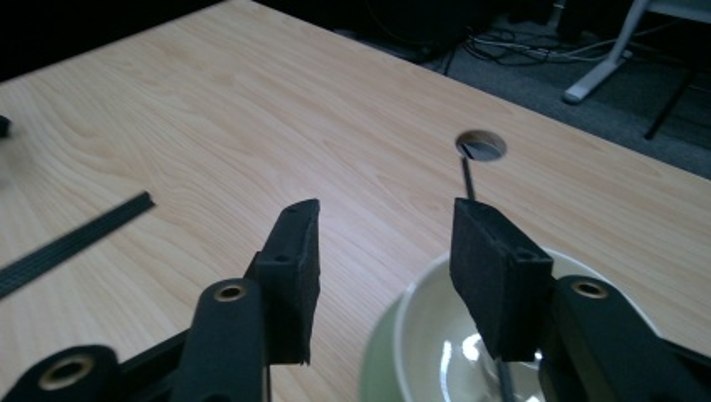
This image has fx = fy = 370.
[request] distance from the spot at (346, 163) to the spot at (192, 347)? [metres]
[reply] 0.307 metres.
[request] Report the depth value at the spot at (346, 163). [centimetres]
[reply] 35.4 centimetres.
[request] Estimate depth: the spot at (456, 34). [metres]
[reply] 1.726 metres.
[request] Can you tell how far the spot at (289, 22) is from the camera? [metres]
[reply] 0.577 metres.
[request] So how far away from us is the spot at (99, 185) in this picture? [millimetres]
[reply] 350 millimetres.
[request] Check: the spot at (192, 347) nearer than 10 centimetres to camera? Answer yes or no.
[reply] Yes.
